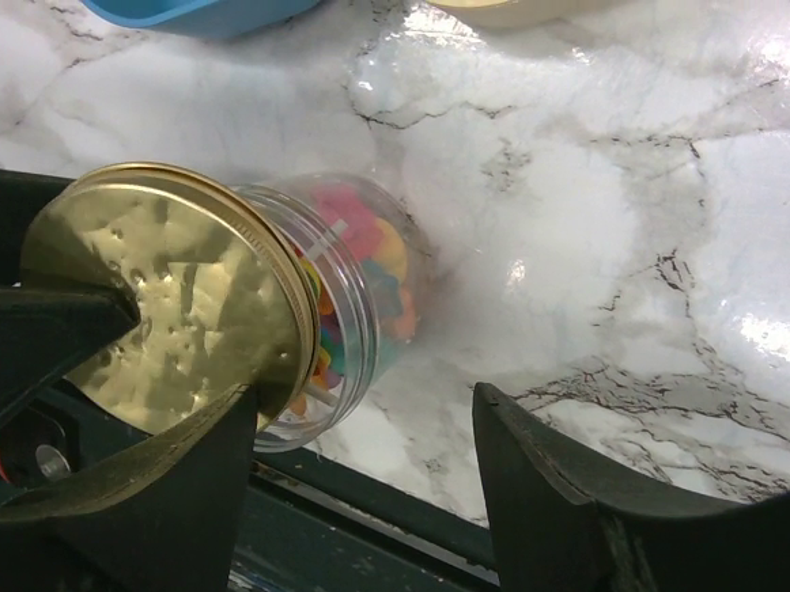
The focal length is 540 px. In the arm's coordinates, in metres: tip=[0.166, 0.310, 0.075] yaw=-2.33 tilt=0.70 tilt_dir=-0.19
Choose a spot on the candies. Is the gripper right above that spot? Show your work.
Candies: at (355, 266)
Spot straight below the gripper: (437, 335)
Error right in the image ≈ -0.007 m
Error up in the image ≈ 0.035 m
Image right, in the arm's axes = (cos(yaw), sin(yaw)) = (cos(-2.33), sin(-2.33)) = (-0.688, -0.725)
Image up, in the arm's axes = (-sin(yaw), cos(yaw)) = (0.725, -0.688)
Move = error right × image right + error up × image up = -0.007 × (-0.688, -0.725) + 0.035 × (0.725, -0.688) = (0.030, -0.019) m
Target = tip + move = (0.166, 0.310) + (0.030, -0.019) = (0.196, 0.291) m
Length of the move = √(0.030² + (-0.019)²) = 0.036 m
Lined up (within 0.02 m)? 0.036 ≥ 0.02, so no
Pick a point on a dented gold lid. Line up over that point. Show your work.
Dented gold lid: at (166, 312)
Spot straight below the gripper: (437, 335)
Error right in the image ≈ -0.045 m
Error up in the image ≈ 0.027 m
Image right, in the arm's axes = (cos(yaw), sin(yaw)) = (cos(-2.33), sin(-2.33)) = (-0.688, -0.725)
Image up, in the arm's axes = (-sin(yaw), cos(yaw)) = (0.725, -0.688)
Move = error right × image right + error up × image up = -0.045 × (-0.688, -0.725) + 0.027 × (0.725, -0.688) = (0.051, 0.014) m
Target = tip + move = (0.166, 0.310) + (0.051, 0.014) = (0.217, 0.324) m
Length of the move = √(0.051² + 0.014²) = 0.053 m
Lined up to begin with (within 0.02 m)? 0.053 ≥ 0.02, so no
